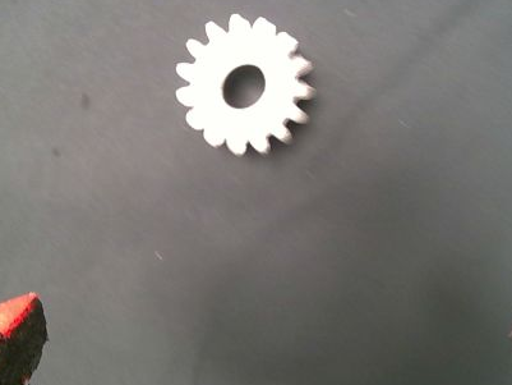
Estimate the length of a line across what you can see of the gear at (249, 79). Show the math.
Actual size ≈ 3.9 cm
Edge pixels: (201, 131), (289, 36)
Size in the image = sqrt((289 - 201)^2 + (131 - 36)^2) = 129 px
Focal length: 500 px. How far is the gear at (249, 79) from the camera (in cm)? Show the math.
Depth = focal length * actual size / size in the image = 500 * 3.9 / 129 = 15.1 cm
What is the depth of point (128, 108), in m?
0.179
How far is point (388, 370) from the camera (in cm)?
18.7
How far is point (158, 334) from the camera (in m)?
0.196
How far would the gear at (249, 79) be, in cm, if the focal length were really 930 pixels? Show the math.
Depth = focal length * actual size / size in the image = 930 * 3.9 / 129 = 28.1 cm
